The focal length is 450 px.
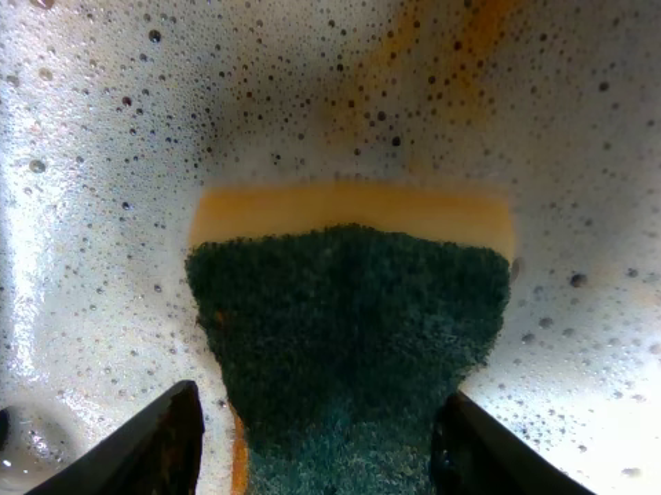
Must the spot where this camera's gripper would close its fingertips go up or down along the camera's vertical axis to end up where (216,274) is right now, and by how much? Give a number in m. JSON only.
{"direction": "up", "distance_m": 0.029}

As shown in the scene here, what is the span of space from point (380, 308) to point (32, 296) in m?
0.078

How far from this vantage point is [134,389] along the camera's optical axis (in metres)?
0.106

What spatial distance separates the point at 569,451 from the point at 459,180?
0.235 feet

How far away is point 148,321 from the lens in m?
0.099

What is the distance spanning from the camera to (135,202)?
90 millimetres

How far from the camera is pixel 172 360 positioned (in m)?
0.103

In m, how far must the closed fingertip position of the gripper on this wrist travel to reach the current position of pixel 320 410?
0.011

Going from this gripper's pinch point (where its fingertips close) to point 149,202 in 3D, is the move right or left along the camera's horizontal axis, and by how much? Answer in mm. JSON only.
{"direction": "left", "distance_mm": 32}

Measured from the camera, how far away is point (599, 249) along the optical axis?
9.0cm

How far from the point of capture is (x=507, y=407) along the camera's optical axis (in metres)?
0.103

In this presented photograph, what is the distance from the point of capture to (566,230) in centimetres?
8.9

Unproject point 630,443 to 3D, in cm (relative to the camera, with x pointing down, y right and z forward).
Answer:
(4.5, 6.9, 10.5)

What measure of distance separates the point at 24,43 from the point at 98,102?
0.053 feet

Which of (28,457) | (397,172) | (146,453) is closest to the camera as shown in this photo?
(146,453)

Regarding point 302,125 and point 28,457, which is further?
point 28,457

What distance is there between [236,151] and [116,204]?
2.8 centimetres

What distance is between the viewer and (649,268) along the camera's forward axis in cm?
9.0

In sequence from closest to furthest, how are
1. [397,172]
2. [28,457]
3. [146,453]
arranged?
1. [146,453]
2. [397,172]
3. [28,457]

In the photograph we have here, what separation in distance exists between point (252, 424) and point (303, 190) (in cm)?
4.7

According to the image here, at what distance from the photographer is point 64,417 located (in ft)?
0.356

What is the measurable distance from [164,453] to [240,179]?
5.1 centimetres

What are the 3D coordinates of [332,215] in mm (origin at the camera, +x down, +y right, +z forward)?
(-6, 0, 85)

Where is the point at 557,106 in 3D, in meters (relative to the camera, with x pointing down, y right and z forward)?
(-0.025, 0.040, 0.081)

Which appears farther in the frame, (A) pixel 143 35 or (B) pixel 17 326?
(B) pixel 17 326

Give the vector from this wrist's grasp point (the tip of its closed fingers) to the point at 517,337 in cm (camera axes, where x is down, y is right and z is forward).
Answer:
(-1.4, 4.5, 0.2)
